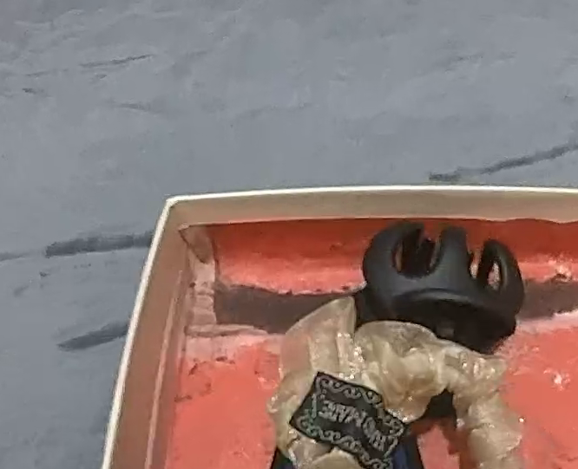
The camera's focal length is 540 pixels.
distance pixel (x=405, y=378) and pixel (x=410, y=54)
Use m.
0.231 m.
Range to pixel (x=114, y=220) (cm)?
21.4 cm.
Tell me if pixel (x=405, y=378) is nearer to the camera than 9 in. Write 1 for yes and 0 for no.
1
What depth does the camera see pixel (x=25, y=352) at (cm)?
17.2 cm.
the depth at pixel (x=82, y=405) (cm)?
15.6 cm.
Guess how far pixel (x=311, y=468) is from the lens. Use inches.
3.9 in.
